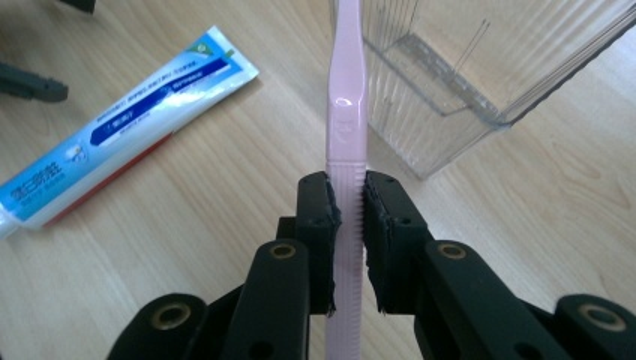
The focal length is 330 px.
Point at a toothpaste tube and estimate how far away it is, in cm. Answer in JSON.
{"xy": [209, 71], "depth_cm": 24.3}
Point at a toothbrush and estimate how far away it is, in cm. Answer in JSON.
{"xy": [347, 69], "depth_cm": 9.1}
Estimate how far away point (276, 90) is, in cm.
25.3
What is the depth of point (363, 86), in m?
0.091
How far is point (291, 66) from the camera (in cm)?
25.7
